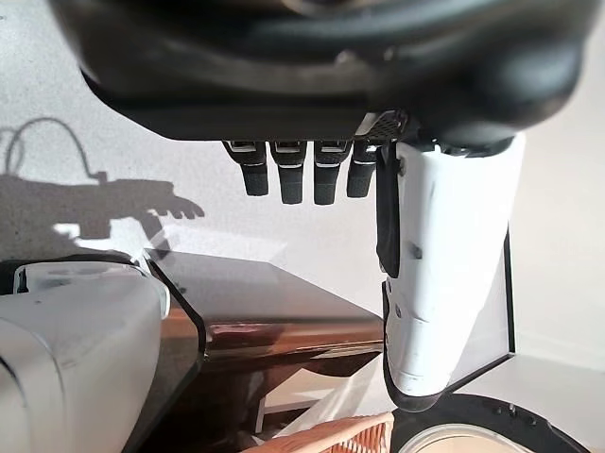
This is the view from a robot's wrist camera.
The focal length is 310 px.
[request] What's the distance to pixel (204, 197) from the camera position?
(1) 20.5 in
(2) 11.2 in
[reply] (1)
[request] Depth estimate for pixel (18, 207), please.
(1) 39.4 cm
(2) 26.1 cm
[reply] (1)
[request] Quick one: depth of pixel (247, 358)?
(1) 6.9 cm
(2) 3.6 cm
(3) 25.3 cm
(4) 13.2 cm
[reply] (3)
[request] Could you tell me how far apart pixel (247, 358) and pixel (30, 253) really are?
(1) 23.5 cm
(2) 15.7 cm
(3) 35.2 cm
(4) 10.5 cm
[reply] (3)
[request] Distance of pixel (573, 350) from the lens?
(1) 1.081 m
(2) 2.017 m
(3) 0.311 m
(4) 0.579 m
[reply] (1)
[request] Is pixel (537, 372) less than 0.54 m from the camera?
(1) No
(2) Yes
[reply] (1)
